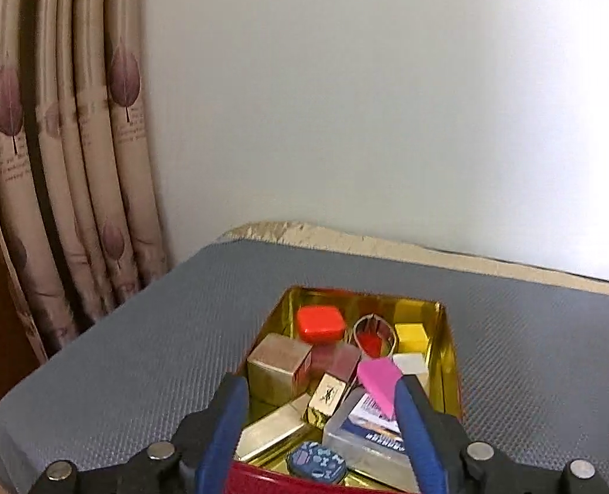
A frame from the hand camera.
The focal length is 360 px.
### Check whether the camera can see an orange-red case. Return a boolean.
True

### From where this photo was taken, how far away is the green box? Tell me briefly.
I don't see any green box in this image.

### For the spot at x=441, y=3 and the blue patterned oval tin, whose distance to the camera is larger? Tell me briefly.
The spot at x=441, y=3 is further away.

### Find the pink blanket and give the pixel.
The camera can't see the pink blanket from here.

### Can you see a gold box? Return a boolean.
True

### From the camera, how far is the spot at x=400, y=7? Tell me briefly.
Close to 0.506 m.

